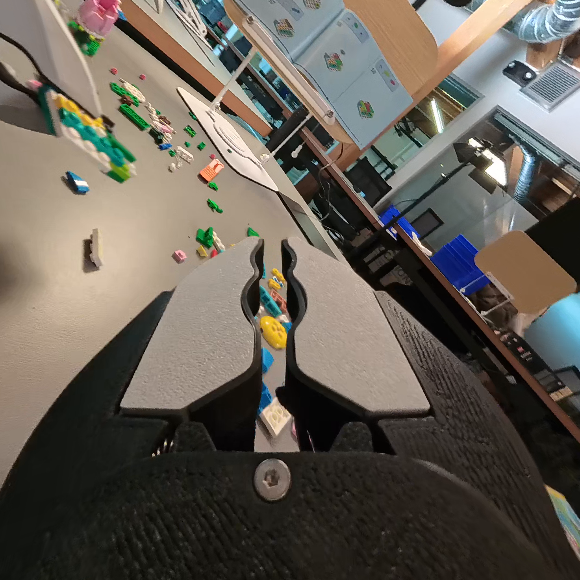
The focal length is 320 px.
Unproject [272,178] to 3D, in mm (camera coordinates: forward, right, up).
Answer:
(665, -41, 248)

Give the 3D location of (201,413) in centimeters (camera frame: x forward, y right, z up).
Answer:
(6.7, -1.9, -2.4)

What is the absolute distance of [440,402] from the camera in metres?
0.069

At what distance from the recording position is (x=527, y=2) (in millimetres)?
2330

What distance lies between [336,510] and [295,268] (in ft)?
0.215

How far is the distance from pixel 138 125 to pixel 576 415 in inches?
160.31

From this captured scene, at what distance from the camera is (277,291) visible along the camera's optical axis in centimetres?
33.7

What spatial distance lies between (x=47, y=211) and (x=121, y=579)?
0.626 feet

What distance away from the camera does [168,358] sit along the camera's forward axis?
0.073 m

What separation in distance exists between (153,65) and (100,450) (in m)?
0.657

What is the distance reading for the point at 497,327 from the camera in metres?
1.710

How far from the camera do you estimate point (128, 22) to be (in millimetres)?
486

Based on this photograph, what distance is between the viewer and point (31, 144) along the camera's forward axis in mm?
188

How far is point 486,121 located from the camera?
3599 mm

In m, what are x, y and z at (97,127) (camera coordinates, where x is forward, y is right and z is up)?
(0.135, -0.090, 0.076)

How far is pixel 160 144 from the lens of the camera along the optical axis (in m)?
0.332
